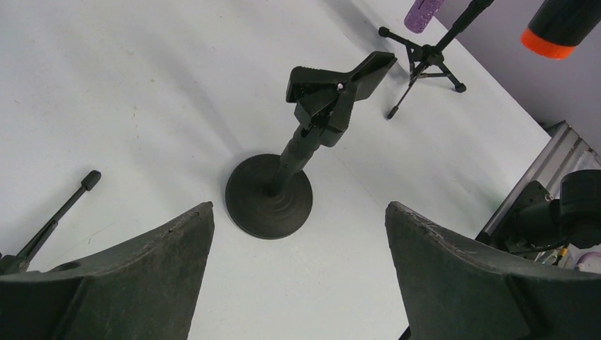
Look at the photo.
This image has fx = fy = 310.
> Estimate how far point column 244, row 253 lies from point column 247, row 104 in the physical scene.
Approx. 0.206 m
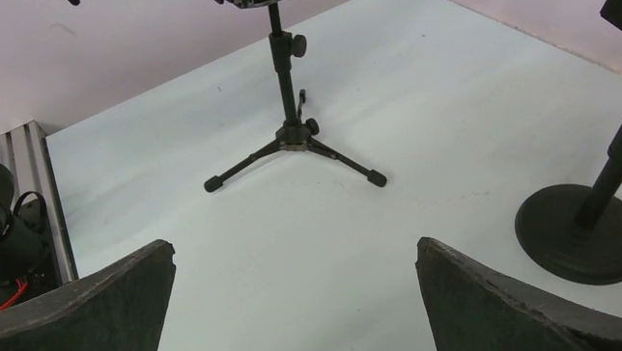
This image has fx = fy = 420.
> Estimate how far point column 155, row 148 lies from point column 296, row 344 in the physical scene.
Approx. 0.358 m
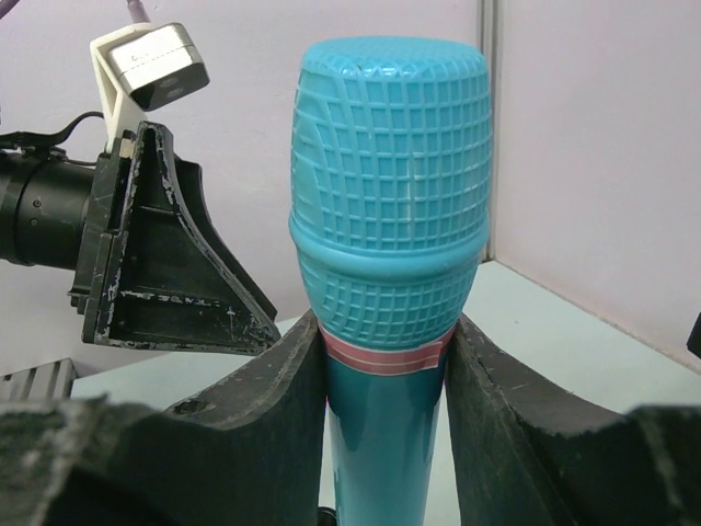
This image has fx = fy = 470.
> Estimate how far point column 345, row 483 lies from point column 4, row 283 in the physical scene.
Approx. 0.687 m
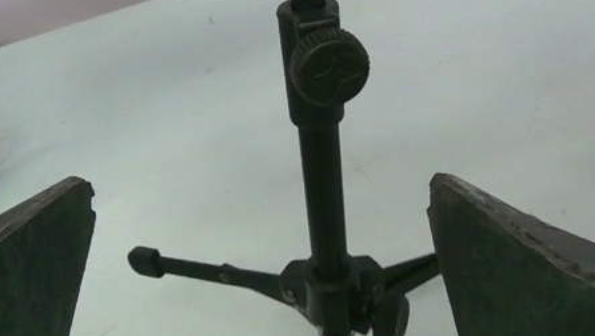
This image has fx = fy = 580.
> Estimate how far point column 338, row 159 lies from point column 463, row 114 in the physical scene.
Approx. 0.382 m
